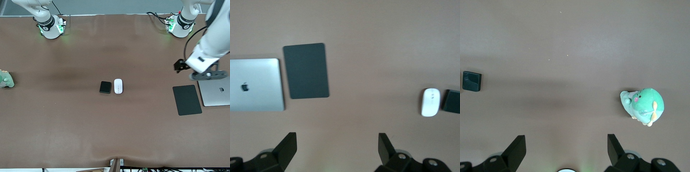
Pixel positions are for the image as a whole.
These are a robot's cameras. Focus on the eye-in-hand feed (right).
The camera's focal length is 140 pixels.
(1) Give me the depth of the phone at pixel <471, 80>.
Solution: About 61.0 cm
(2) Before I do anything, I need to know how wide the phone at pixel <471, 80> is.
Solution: About 7.7 cm
